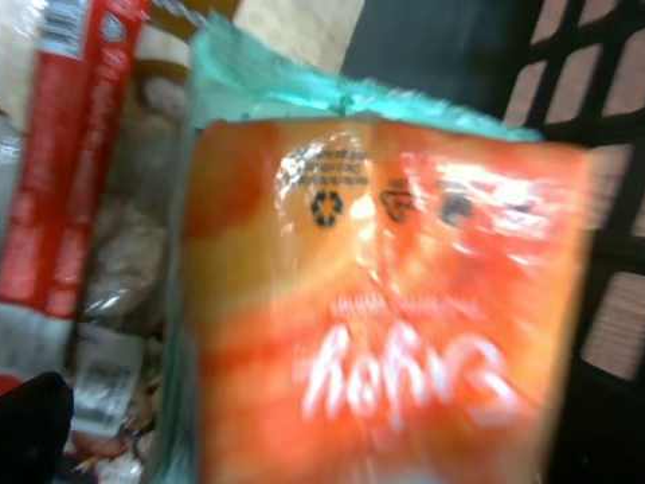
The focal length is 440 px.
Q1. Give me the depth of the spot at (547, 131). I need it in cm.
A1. 16.0 centimeters.

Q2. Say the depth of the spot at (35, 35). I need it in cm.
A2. 13.8 centimeters.

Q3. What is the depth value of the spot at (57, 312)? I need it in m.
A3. 0.139 meters.

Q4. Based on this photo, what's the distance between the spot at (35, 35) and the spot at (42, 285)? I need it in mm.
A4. 83 millimeters.

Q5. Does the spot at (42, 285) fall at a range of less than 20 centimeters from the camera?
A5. Yep.

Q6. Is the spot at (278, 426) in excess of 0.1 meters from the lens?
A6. Nope.

